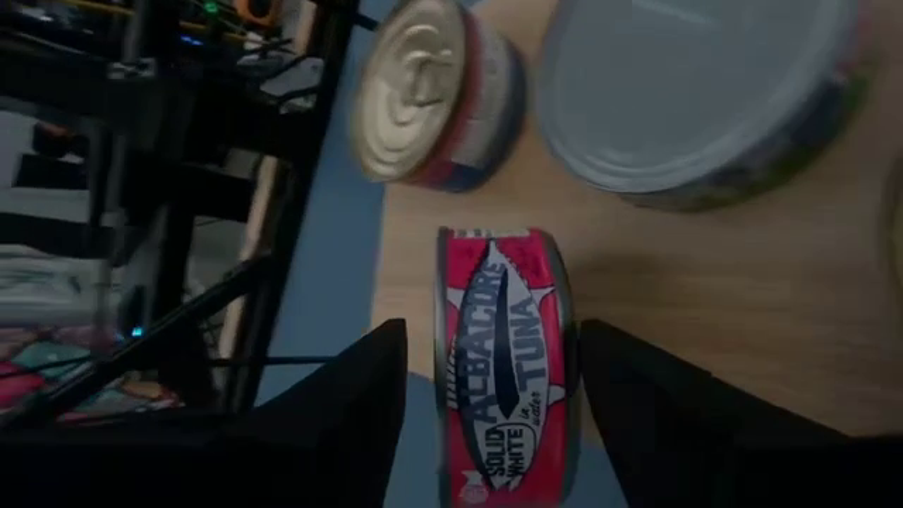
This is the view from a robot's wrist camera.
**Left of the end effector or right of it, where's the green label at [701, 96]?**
right

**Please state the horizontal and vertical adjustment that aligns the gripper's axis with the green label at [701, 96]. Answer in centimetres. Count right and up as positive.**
(5.1, 5.3)

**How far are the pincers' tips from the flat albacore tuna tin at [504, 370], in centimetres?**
1.3

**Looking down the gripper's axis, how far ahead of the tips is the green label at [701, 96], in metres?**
0.026

